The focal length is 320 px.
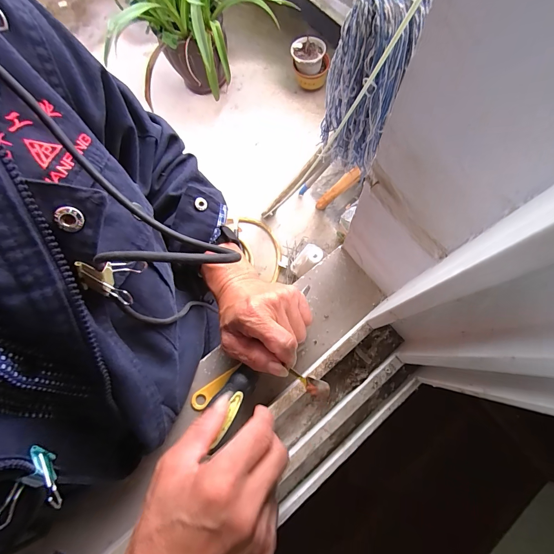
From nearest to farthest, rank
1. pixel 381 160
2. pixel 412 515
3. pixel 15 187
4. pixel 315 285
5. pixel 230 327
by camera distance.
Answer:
pixel 15 187 < pixel 381 160 < pixel 230 327 < pixel 315 285 < pixel 412 515

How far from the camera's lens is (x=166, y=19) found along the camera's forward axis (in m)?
1.241

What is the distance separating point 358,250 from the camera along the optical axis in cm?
34.7

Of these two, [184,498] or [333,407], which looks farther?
[333,407]

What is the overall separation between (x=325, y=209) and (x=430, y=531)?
1.091 metres

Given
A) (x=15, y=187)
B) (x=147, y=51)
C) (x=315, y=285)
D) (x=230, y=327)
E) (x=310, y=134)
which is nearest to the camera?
(x=15, y=187)

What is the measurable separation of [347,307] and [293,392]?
0.121 m

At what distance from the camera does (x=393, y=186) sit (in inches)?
8.35

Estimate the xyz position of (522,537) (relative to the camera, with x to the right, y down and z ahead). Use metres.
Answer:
(0.846, 0.891, 1.065)

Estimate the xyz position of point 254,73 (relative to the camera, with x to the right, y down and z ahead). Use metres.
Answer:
(-0.106, -1.010, 1.520)

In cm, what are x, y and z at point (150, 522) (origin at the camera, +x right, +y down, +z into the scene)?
(-8.1, 15.8, 22.3)

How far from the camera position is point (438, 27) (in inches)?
4.57

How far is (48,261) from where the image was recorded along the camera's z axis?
0.175m

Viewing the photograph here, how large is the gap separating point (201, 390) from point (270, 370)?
0.344 feet

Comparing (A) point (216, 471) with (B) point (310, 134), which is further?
(B) point (310, 134)

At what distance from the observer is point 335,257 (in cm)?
39.2

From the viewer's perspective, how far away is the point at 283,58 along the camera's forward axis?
158.4 cm

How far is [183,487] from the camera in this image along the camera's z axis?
224 mm

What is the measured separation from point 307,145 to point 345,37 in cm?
120.2

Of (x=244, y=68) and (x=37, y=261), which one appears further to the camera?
(x=244, y=68)

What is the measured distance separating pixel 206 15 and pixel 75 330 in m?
1.421

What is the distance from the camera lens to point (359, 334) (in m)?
0.317

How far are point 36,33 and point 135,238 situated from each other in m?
0.141
